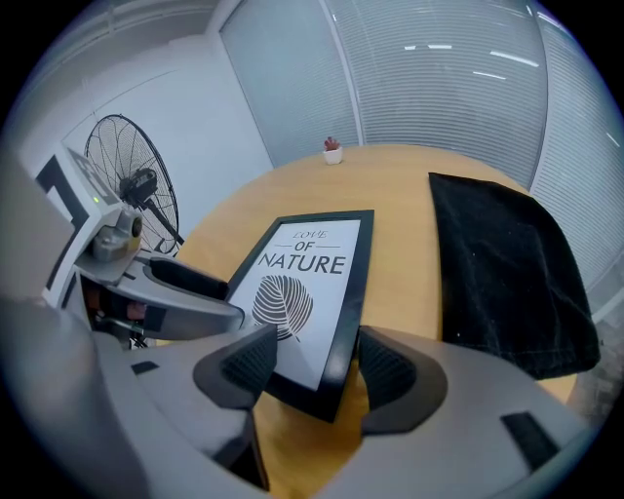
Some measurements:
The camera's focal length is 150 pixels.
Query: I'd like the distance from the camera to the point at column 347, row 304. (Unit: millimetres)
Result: 114 millimeters
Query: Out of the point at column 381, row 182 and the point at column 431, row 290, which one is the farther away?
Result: the point at column 381, row 182
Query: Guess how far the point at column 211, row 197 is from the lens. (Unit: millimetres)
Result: 1272 millimeters
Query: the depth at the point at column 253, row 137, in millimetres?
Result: 1300 millimeters
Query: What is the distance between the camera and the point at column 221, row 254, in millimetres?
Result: 236 millimeters
